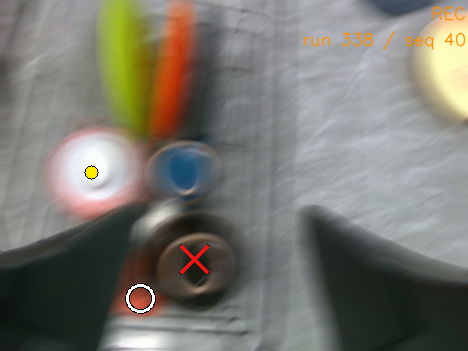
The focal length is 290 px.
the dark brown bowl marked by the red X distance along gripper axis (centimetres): 3
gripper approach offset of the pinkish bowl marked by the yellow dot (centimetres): 10
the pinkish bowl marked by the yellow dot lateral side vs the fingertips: left
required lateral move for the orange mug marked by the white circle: left
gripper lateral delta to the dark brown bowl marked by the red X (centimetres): left: 3
